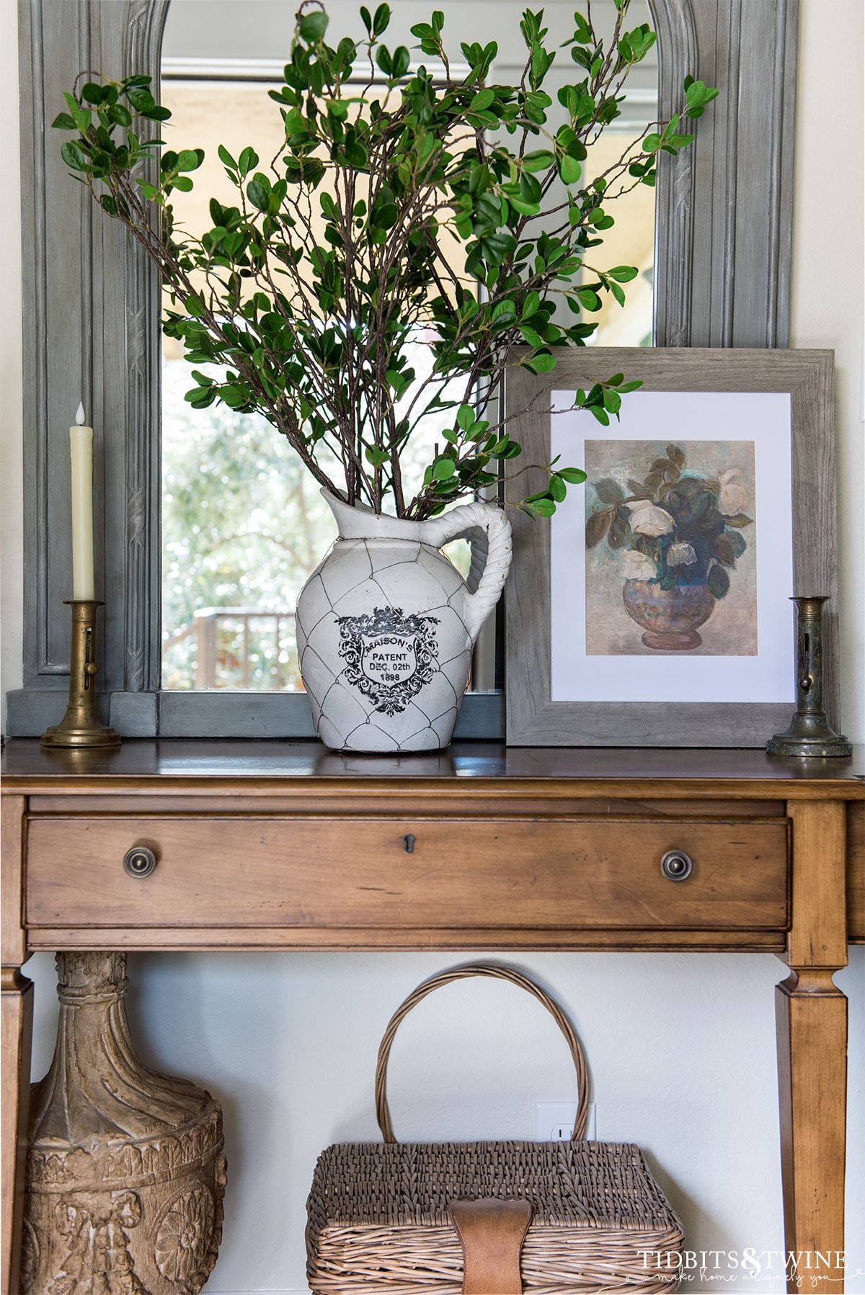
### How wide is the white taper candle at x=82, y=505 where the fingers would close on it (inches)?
roughly 0.8 in

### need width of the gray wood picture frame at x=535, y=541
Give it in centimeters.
Somewhere near 41.6 cm.

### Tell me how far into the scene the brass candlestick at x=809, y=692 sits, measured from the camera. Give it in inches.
Its depth is about 65.0 in.

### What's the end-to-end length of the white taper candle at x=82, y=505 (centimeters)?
It's 21.6 cm long.

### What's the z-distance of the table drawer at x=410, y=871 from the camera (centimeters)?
Estimated at 145.6 cm.

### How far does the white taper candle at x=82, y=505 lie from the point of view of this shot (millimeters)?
The white taper candle at x=82, y=505 sits about 1660 mm away.

